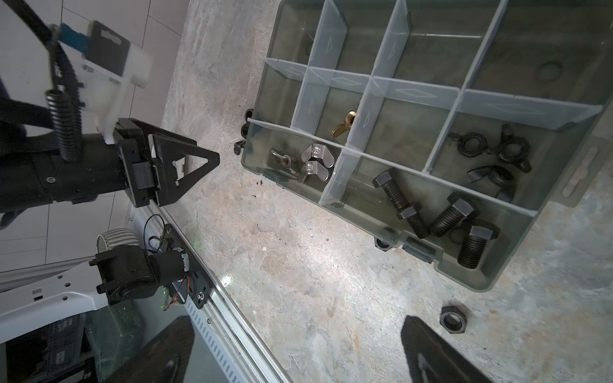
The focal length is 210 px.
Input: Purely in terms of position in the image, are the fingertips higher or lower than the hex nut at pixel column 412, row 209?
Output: lower
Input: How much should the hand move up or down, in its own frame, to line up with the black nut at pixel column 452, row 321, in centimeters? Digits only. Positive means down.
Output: 10.6
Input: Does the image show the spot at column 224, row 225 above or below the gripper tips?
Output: above
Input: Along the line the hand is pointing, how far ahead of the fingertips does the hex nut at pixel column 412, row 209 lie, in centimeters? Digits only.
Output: 12.7
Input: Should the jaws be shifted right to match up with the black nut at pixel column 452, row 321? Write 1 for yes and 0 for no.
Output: 1
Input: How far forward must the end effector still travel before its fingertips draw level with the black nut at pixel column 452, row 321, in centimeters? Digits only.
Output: 8.0
